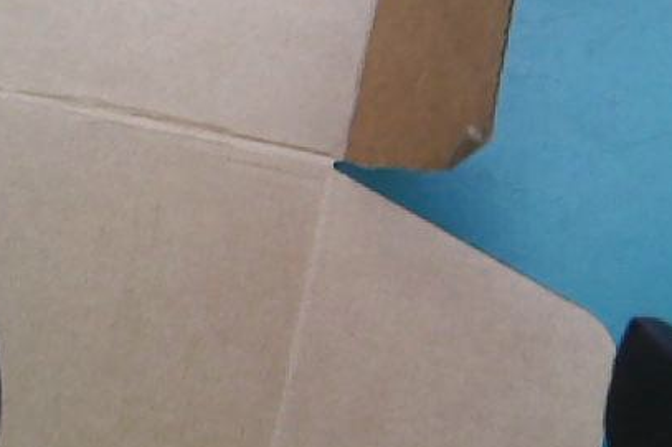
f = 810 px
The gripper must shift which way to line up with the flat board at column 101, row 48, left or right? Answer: left
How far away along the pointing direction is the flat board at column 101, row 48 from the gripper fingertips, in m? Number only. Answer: 0.153
